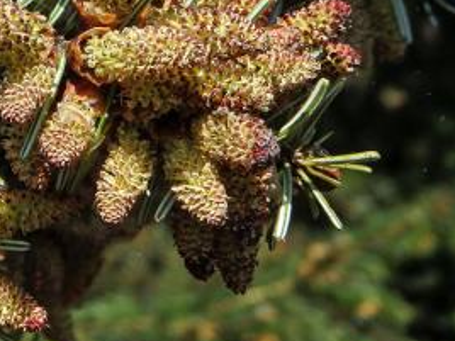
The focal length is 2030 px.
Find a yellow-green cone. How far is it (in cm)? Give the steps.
Location: (123, 175)
Endpoints: (107, 223), (136, 131)
Size in the image = √((136 − 107)² + (223 − 131)²) = 96 px
Real size ≈ 1.3 cm
Depth = focal length × real size / size in the image = 2030 × 1.3 / 96 = 27.5 cm
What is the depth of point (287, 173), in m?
0.29
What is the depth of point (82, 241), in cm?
32.0
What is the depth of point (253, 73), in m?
0.27
